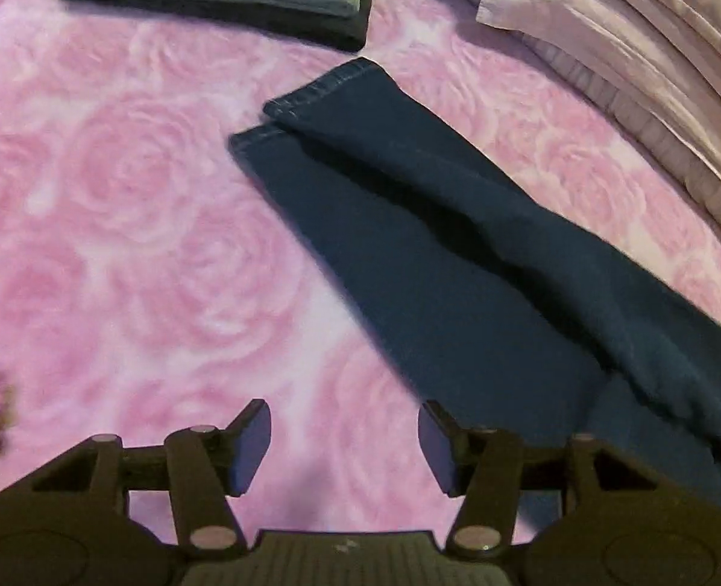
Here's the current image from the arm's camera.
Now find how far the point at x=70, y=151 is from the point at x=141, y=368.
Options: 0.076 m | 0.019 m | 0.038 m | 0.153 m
0.153 m
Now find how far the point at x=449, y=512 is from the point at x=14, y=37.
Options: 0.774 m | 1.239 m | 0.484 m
0.484 m
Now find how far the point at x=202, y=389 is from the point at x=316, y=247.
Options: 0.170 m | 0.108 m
0.108 m
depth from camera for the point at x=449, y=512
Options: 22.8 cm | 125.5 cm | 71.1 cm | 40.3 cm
22.8 cm
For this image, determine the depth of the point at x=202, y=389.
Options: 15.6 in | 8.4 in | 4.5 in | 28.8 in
8.4 in
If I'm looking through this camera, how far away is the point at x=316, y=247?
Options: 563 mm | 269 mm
269 mm
